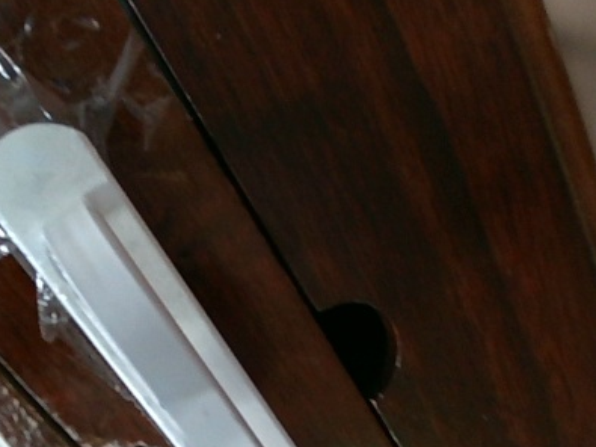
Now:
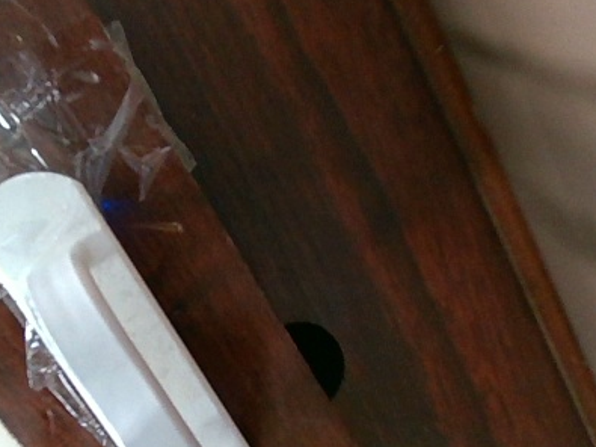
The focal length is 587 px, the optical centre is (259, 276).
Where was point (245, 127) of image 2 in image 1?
[283, 53]
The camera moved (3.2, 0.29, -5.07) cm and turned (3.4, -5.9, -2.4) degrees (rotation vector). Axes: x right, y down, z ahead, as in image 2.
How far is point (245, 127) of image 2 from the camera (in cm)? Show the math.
In image 1: (283, 53)
Lens distortion: small
With the camera's turn undone = (283, 53) rotated by (-3.4, 5.9, 2.4) degrees = (351, 92)
Shift in x = 351 - 245 = 106 px
Pixels from centre = 351 - 259 = 92 px
Depth = (focal length * move right - pixels from centre * move ahead) / shift = (587 * 3.2 - 92 * (-5.07)) / 106 = (1878.4 - (-466.44)) / 106 = 2344.84 / 106 = 22.1 cm
